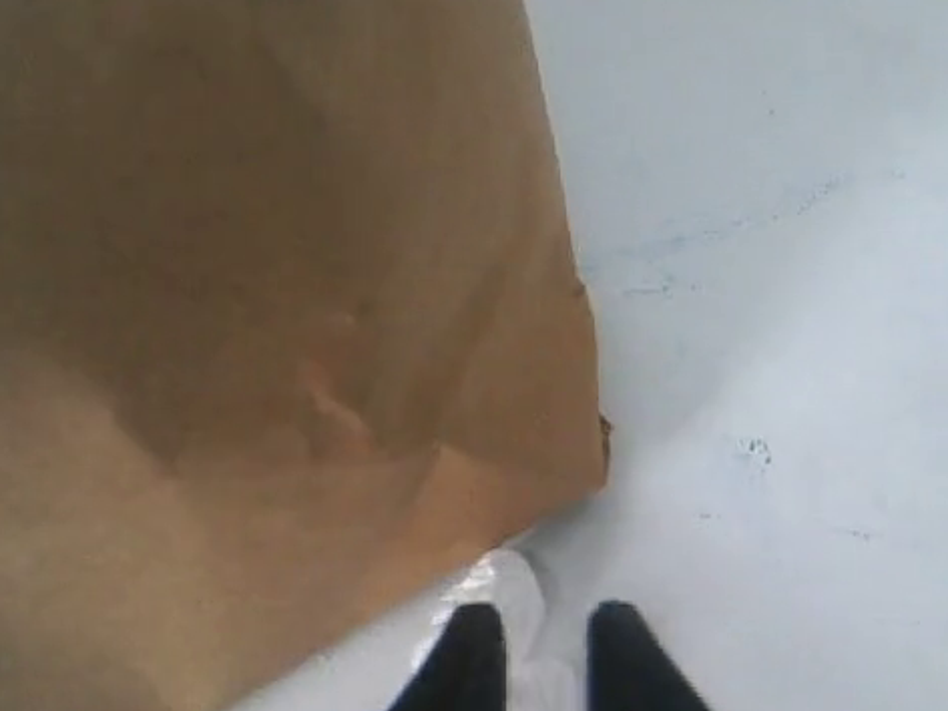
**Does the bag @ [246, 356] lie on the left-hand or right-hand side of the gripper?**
left

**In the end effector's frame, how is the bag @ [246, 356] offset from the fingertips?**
left: 3.5 cm, then up: 3.8 cm, then forward: 0.9 cm

